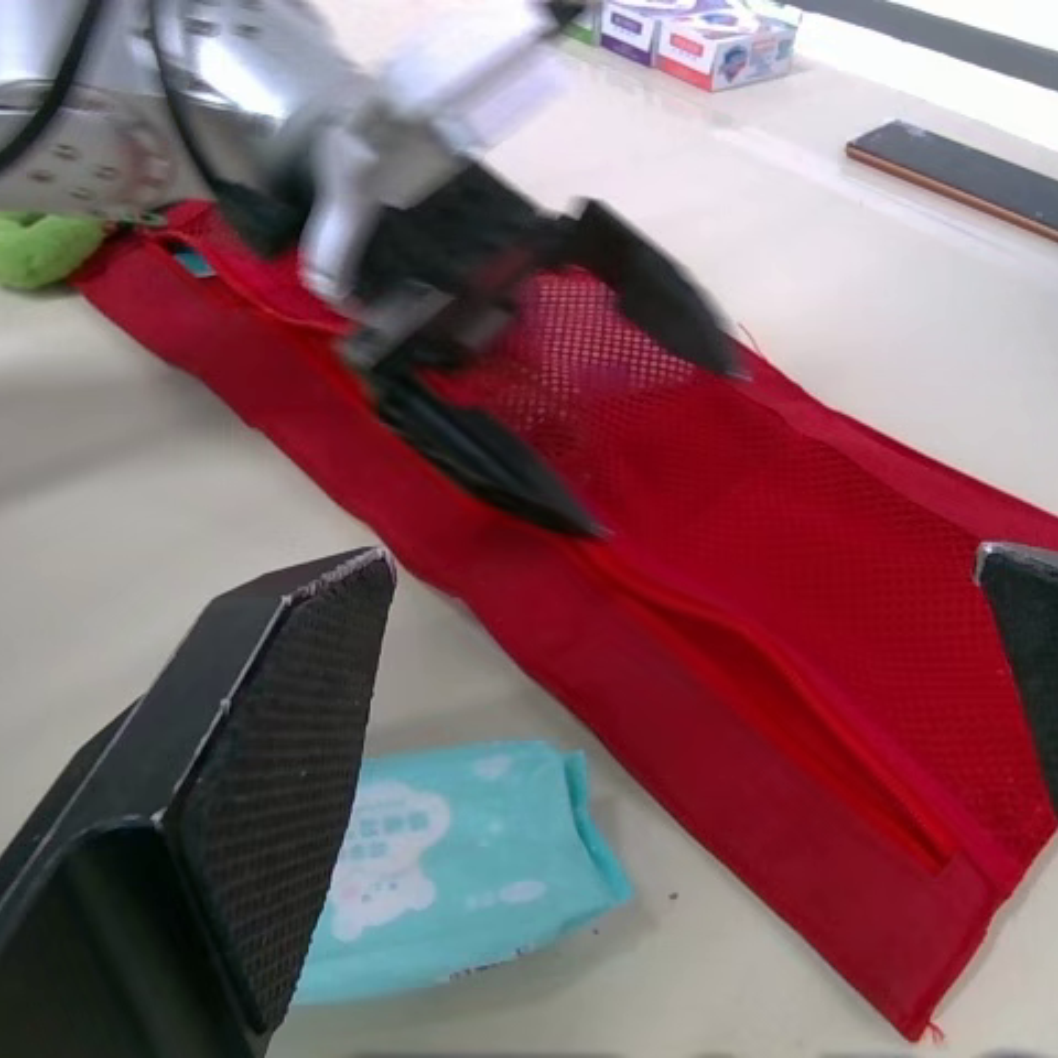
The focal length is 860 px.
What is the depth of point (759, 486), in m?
0.310
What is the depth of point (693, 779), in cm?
23.5
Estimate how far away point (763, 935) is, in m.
0.209
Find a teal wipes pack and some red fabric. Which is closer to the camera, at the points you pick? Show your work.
Teal wipes pack: at (474, 860), depth ≈ 19.8 cm
Red fabric: at (774, 640), depth ≈ 25.7 cm
Compare the depths: 19.8 < 25.7
Closer: teal wipes pack
